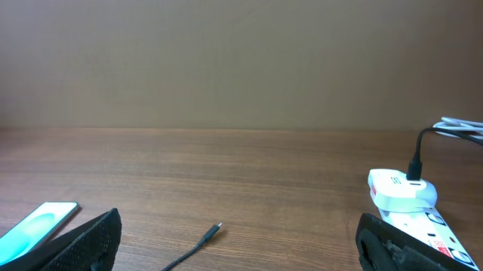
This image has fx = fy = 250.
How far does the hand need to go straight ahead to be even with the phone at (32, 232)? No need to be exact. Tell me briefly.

About 19 centimetres, forward only.

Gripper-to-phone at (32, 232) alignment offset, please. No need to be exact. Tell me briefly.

Adjust 30 centimetres to the left and 20 centimetres down.

